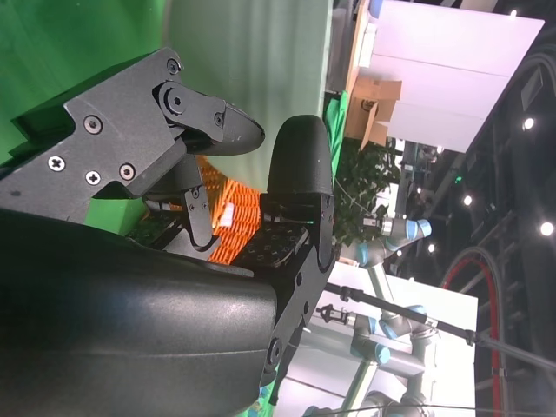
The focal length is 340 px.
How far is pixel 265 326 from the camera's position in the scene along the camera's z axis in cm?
9.6

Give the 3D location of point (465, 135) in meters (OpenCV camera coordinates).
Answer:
(1.500, -0.595, 2.750)

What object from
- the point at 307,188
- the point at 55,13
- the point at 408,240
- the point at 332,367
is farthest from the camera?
the point at 332,367

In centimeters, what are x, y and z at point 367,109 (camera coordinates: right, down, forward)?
(60.5, -69.3, 238.9)

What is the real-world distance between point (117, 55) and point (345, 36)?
207.3 centimetres

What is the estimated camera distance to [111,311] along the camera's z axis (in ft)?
0.210

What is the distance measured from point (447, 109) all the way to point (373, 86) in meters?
0.665

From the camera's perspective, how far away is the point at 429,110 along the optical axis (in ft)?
8.630

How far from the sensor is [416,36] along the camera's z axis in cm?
221.9

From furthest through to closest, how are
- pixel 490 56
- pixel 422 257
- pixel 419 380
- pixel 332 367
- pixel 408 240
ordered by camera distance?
pixel 422 257 > pixel 490 56 > pixel 332 367 > pixel 419 380 > pixel 408 240

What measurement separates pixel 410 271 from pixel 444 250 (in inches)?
25.37

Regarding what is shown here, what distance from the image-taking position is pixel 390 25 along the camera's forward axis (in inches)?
86.82

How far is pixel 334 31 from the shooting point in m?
2.043

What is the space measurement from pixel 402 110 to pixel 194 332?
9.496 ft

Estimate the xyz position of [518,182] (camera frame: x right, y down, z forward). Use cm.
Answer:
(284.1, -30.7, 402.4)

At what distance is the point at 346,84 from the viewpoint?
7.461ft

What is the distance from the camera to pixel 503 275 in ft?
13.152

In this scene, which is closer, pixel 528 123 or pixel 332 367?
pixel 332 367

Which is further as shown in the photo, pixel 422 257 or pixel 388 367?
pixel 422 257

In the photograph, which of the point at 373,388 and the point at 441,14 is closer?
the point at 373,388

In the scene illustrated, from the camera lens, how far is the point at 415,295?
2015mm

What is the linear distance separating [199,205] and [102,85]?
0.092 metres

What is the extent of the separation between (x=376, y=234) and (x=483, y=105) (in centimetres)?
176.7
